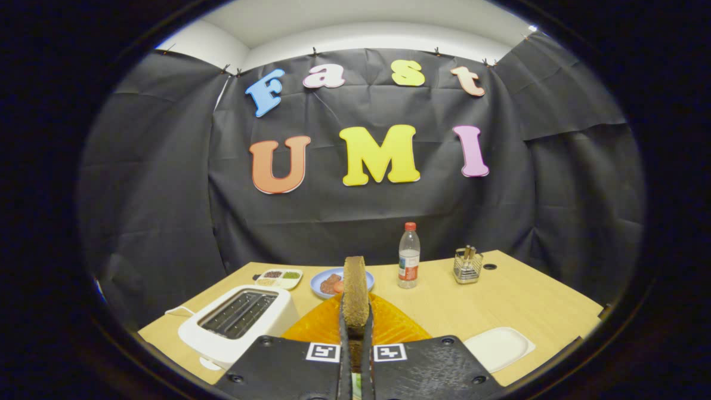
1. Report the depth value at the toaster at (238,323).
It's roughly 17.0 cm from the lens.
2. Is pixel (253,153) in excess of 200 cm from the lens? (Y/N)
N
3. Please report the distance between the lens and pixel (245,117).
Around 88.0 cm.
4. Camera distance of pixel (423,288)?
51.3 cm or so.
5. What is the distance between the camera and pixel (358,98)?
I'd say 86.6 cm.
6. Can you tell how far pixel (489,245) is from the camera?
It's roughly 82.9 cm from the lens.
